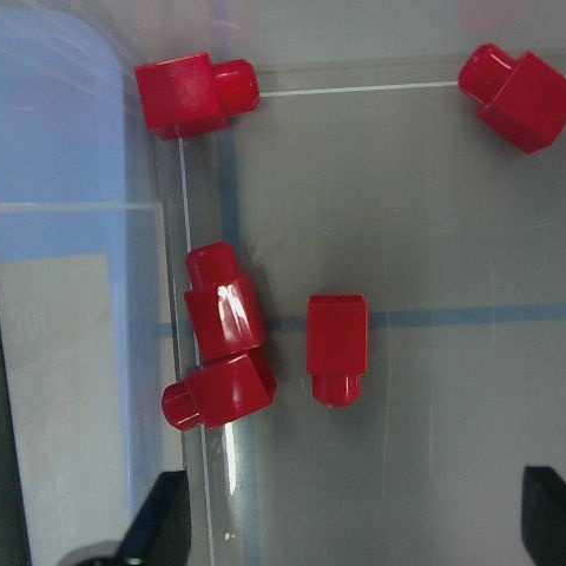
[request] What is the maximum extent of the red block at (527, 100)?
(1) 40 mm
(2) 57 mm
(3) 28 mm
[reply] (2) 57 mm
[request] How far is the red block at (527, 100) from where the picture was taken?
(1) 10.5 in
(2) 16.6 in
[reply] (1) 10.5 in
